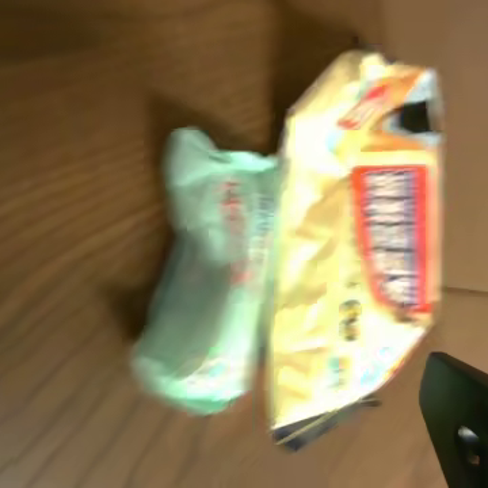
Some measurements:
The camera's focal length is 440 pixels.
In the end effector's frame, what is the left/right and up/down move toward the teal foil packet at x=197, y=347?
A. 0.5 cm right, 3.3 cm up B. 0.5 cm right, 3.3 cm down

B.

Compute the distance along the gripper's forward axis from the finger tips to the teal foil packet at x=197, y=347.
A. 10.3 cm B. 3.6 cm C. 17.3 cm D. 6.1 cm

D.

